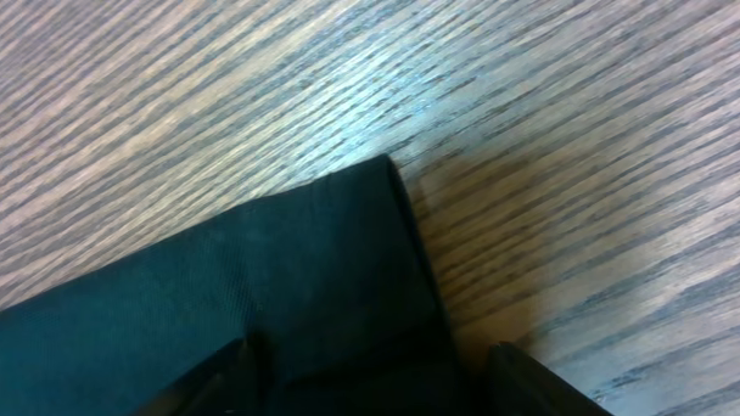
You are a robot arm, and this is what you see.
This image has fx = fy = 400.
The camera is separated from the black fabric at 301,269 by 4 inches.
The lateral correction needed for the black fabric at 301,269 is to the left.
